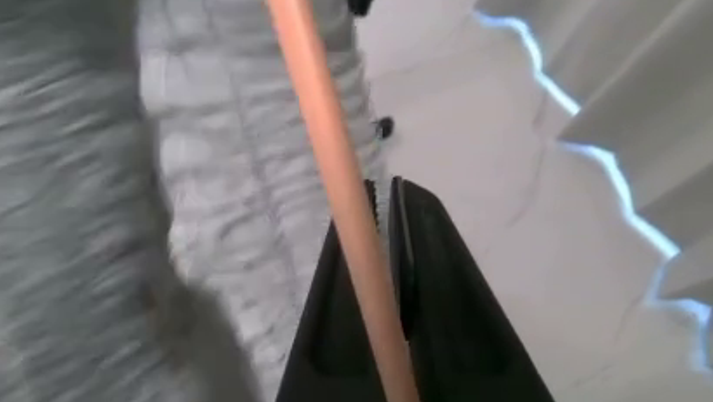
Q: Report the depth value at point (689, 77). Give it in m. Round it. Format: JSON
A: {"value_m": 1.09}
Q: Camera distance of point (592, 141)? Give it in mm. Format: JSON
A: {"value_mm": 1341}
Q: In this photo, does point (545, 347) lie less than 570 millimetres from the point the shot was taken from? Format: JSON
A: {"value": false}
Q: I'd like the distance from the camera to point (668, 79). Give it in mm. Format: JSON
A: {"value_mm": 1120}
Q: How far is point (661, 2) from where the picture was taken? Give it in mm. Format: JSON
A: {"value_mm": 1104}
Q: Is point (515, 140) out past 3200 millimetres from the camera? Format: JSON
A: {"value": false}
